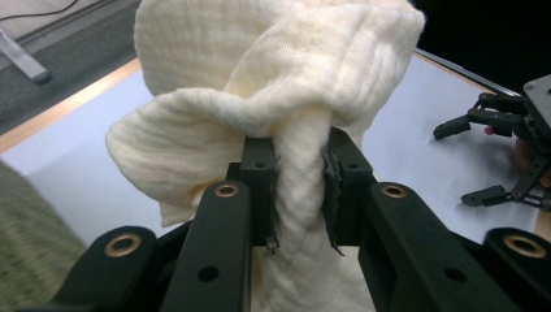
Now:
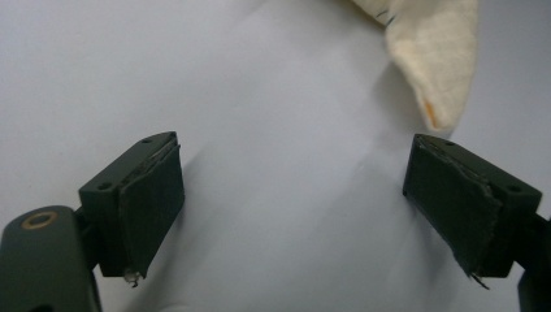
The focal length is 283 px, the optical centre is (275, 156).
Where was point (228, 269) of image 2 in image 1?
out of view
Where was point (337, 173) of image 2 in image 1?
out of view
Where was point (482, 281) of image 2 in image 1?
on the gripper
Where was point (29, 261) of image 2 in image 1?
on the gripper
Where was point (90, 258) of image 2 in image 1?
on the gripper
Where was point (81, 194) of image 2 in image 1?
on the gripper
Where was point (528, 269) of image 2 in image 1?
on the gripper
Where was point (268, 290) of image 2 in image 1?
out of view
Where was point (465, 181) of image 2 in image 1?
on the gripper
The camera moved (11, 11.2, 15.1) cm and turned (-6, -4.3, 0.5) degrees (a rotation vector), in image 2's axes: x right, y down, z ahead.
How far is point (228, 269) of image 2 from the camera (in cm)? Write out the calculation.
In image 1: out of view, so can't triangulate
Depth: about 9.3 cm
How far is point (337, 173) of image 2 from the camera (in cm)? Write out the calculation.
In image 1: out of view, so can't triangulate
Depth: about 10.9 cm
